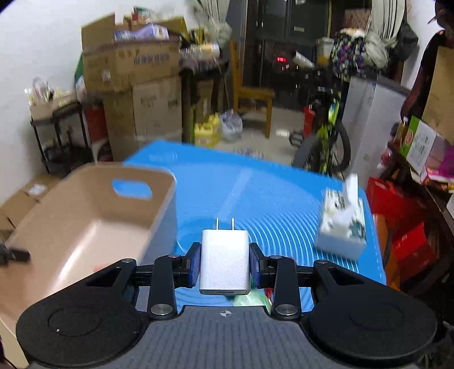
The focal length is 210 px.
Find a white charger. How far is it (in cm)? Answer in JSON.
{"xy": [224, 258], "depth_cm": 12.3}
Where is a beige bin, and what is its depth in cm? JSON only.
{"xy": [84, 227], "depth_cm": 33.9}
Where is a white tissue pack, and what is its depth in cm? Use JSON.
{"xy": [341, 236], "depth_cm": 31.5}
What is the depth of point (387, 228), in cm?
56.4
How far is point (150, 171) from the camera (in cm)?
31.9
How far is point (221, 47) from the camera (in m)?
1.46
